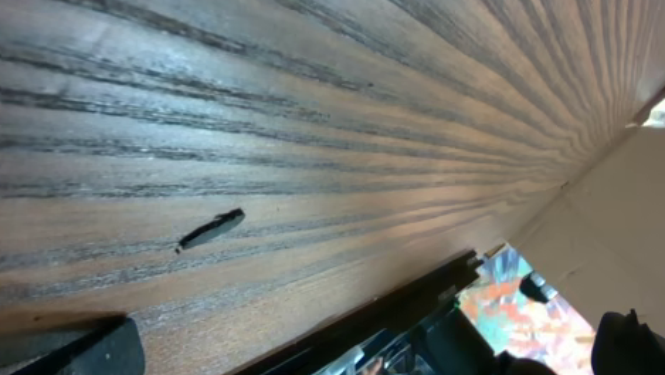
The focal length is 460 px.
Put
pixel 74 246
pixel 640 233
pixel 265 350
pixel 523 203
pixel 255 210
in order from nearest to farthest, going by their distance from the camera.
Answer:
pixel 74 246 → pixel 255 210 → pixel 265 350 → pixel 523 203 → pixel 640 233

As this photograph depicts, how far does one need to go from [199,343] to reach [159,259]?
68 mm

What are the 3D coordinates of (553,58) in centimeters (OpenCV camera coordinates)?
(7.0, -4.1, 14.0)

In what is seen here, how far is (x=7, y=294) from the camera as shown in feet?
0.23

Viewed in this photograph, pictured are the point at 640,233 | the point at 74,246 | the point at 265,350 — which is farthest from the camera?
the point at 640,233

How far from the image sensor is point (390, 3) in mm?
68

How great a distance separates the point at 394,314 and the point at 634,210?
1.795ft

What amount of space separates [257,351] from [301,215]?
0.12 metres

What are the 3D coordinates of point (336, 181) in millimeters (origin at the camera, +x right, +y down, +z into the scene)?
(1, -2, 110)

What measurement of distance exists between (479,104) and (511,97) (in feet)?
0.07

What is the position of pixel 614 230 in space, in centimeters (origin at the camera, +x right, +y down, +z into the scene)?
(44.8, 6.9, 69.7)

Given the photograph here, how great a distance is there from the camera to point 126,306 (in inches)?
3.72

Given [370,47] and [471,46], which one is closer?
[370,47]

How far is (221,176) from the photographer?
0.08 m

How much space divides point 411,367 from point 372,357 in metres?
0.08

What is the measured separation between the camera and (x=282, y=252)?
0.13 m

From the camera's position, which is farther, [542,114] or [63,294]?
[542,114]

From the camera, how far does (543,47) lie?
0.12 m

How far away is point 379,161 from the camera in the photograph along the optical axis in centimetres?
11.7

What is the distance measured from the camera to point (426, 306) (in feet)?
1.21

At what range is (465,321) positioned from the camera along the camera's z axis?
15.65 inches

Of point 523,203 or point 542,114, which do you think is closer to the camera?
point 542,114

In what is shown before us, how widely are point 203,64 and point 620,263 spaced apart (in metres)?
0.81
